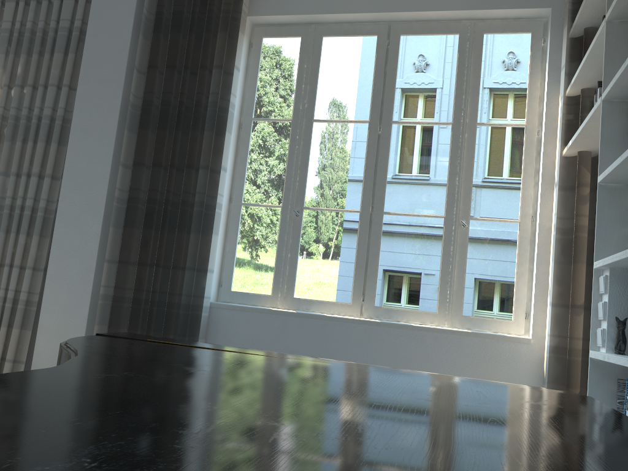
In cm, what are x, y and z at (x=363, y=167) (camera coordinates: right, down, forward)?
(33, -49, 356)

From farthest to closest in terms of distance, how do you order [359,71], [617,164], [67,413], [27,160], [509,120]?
[27,160] → [359,71] → [509,120] → [617,164] → [67,413]

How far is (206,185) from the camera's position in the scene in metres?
3.56

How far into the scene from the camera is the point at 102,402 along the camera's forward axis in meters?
0.67

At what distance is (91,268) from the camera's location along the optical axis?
3.68m

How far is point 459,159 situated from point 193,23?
79.9 inches

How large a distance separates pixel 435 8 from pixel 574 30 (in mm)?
848

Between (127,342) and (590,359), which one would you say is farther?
(590,359)

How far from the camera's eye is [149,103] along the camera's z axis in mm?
3732

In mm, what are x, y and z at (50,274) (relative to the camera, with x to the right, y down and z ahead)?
(-1814, 221, 3746)

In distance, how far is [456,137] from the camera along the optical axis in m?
3.44

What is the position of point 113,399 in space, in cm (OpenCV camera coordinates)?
(-25, 20, 69)

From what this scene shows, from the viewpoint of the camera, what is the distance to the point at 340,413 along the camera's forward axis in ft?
2.46

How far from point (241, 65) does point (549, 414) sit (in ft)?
11.0

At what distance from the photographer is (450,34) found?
140 inches

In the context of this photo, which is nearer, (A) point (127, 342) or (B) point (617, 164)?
(A) point (127, 342)

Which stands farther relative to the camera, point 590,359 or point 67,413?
point 590,359

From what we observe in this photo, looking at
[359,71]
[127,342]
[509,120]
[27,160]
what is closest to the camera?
[127,342]

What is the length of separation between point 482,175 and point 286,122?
4.42 ft

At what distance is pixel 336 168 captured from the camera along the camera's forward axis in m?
3.60

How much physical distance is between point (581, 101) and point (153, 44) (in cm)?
280

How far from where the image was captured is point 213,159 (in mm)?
3658

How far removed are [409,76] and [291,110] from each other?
0.83 meters
